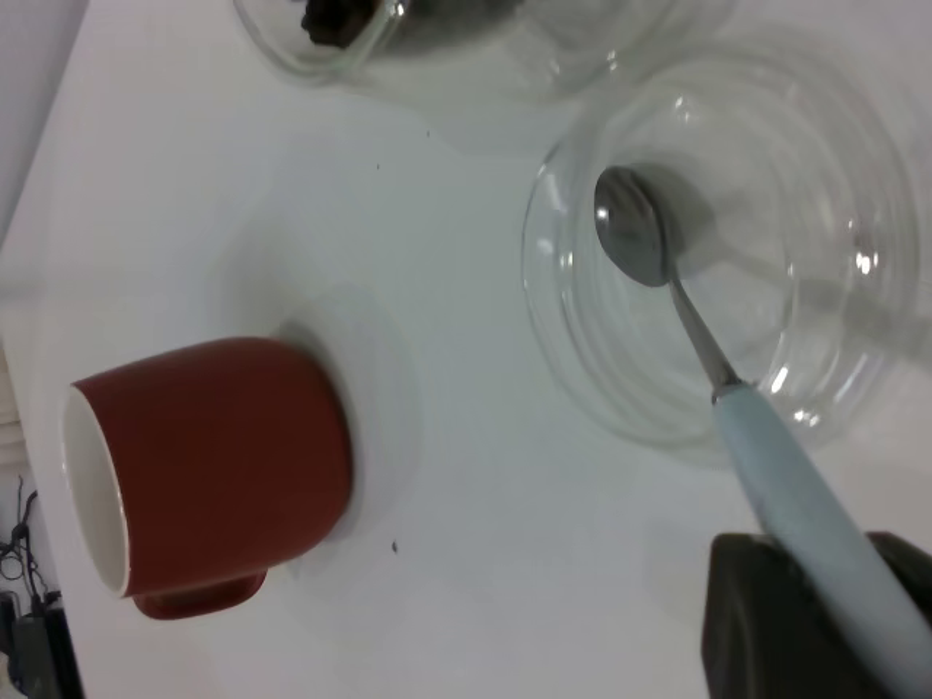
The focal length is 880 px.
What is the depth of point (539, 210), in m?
0.240
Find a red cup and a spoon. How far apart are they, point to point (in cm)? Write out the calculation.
Red cup: at (208, 455), depth ≈ 31.0 cm
Spoon: at (875, 629), depth ≈ 11.3 cm
Offset across the image ≈ 14.0 cm
Depth offset = 31.0 − 11.3 = 19.7 cm
Distance = √(offset across the image² + depth offset²) = √(14.0² + 19.7²) = 24.2 cm
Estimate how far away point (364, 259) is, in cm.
31.6
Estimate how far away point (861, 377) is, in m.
0.176
